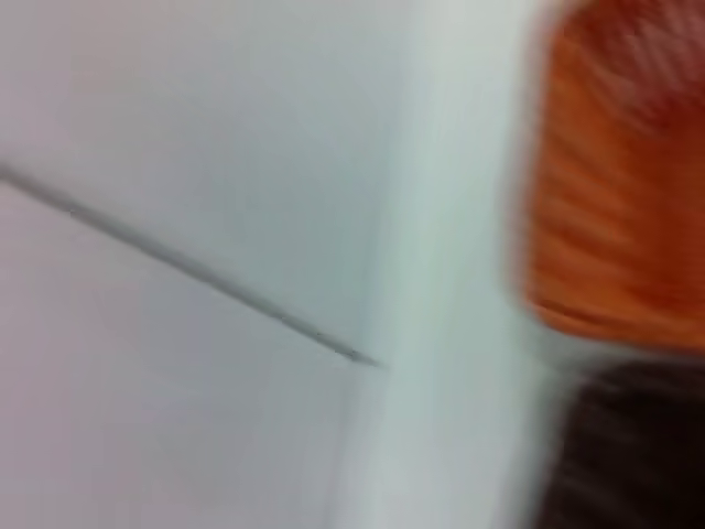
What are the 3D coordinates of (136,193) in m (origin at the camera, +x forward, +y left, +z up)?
(0.382, 0.118, 0.042)

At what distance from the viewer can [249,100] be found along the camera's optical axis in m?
0.438

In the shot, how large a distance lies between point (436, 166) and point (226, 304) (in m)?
0.190

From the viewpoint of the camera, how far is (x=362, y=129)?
1.679 feet

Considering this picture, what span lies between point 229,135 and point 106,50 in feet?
0.286

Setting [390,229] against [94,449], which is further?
[390,229]

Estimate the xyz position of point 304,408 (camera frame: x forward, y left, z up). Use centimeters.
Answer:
(46.7, 2.8, -9.8)

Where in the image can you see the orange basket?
(616, 198)

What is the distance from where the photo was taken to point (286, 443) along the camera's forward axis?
1.497 ft

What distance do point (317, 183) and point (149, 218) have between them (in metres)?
0.135

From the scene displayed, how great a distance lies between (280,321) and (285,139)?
124 mm

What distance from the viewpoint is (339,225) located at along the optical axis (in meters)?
0.494

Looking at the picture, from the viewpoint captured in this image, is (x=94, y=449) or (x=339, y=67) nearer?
(x=94, y=449)

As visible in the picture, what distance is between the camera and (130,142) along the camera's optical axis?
14.96 inches

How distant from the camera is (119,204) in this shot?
37.5cm

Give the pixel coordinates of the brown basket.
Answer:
(628, 452)

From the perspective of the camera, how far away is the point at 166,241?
15.54 inches

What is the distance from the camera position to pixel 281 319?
0.454m
